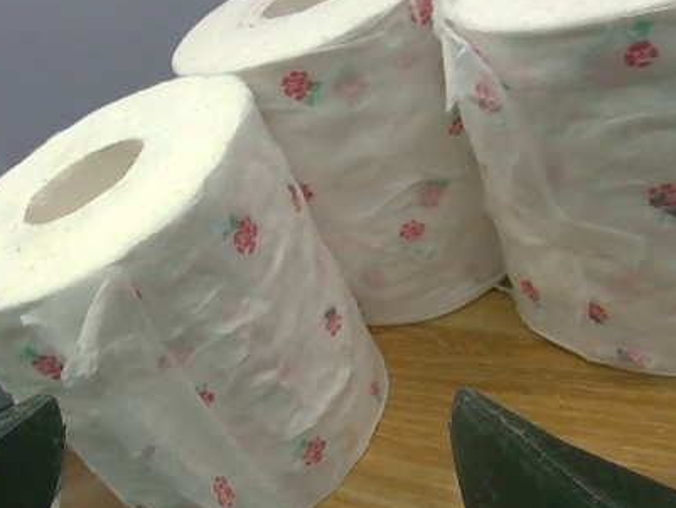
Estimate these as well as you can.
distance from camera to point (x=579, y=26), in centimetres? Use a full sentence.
The range from the camera to point (x=579, y=26) is 14.4 centimetres.
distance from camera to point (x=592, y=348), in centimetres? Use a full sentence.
The range from the camera to point (x=592, y=348) is 20.5 centimetres.
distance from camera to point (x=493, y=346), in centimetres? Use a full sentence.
The range from the camera to point (x=493, y=346) is 23.5 centimetres.
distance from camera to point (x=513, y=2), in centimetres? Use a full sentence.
The range from the camera to point (x=513, y=2) is 16.1 centimetres.
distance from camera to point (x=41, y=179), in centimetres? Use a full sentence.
The range from the camera to point (x=41, y=179) is 20.2 centimetres.
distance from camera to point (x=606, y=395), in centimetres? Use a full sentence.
The range from the camera to point (x=606, y=395) is 20.3 centimetres.
